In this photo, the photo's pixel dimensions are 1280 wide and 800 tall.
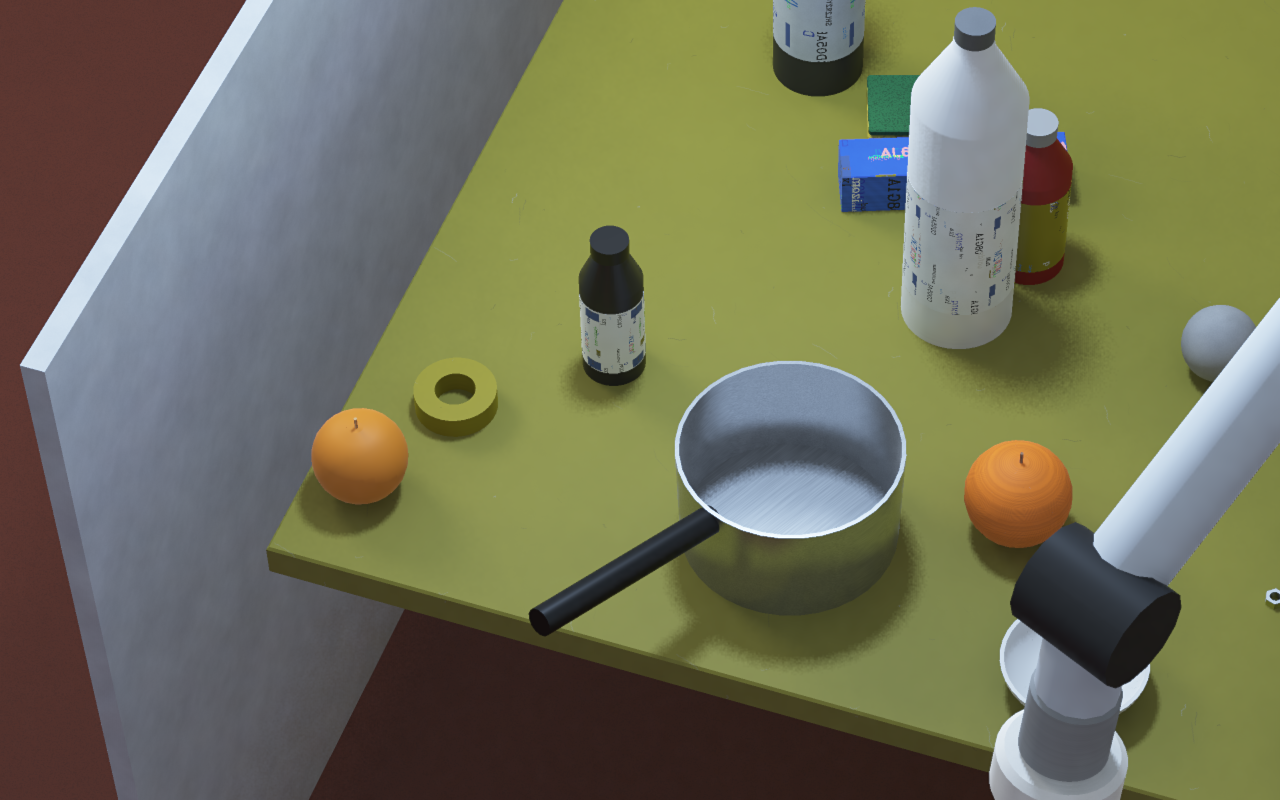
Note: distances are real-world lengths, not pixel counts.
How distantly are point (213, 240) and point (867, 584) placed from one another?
61.3cm

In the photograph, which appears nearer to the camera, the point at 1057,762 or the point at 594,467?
the point at 1057,762

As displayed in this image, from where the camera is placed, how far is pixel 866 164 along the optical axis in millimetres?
2952

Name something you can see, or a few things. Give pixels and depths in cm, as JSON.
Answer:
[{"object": "ball", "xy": [1214, 339], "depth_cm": 280.6}, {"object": "bottle", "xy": [1043, 201], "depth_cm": 284.6}]

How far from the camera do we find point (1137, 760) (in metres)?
2.618

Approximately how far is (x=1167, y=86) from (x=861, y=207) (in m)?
0.296

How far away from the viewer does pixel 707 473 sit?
279.3 centimetres

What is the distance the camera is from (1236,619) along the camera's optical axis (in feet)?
8.853

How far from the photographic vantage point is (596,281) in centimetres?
278.0

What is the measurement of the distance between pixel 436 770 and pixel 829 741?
38.4 centimetres

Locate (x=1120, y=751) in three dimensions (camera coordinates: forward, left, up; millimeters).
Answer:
(2186, -286, -210)

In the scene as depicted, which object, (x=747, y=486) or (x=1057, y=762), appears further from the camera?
(x=747, y=486)

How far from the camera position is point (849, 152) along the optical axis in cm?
296.2

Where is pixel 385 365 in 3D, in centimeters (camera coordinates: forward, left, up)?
(287.7, 20.0, 2.7)

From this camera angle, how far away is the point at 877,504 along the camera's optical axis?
265.4cm

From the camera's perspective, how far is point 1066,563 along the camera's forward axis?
207.5 cm

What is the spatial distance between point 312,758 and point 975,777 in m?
0.641

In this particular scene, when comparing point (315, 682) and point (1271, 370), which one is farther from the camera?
point (315, 682)
